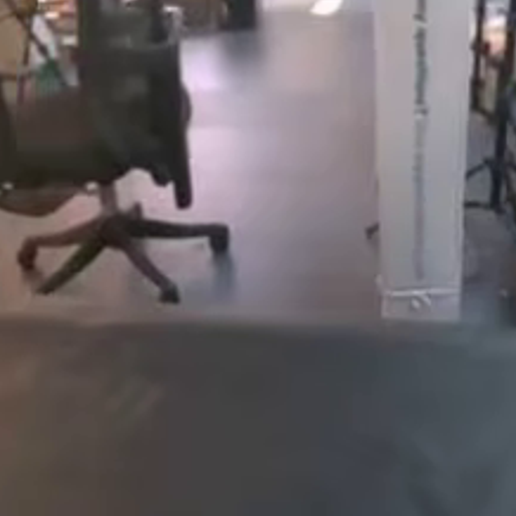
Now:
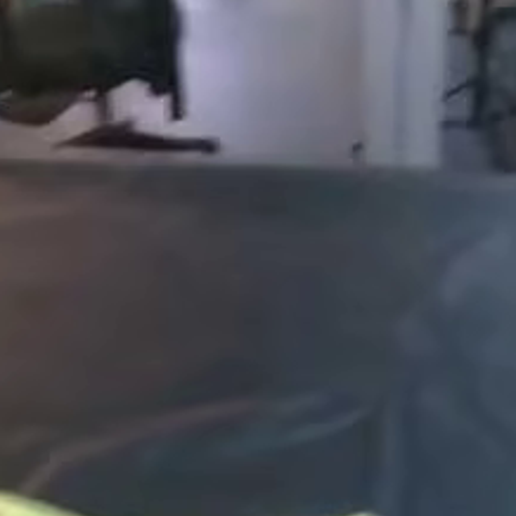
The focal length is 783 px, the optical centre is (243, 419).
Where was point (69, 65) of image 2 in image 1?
[68, 159]
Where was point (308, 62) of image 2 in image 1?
[321, 142]
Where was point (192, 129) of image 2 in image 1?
[200, 215]
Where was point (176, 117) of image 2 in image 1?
[182, 205]
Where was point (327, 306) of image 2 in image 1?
out of view
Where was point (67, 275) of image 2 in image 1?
out of view
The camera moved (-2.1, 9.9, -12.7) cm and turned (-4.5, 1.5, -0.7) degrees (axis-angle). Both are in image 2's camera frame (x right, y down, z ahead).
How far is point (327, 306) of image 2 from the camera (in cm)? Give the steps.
Match in image 1: out of view, so can't triangulate
Depth by eye ≈ 46.7 cm
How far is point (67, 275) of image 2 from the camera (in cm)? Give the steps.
Match in image 1: out of view, so can't triangulate
Depth by eye ≈ 51.6 cm
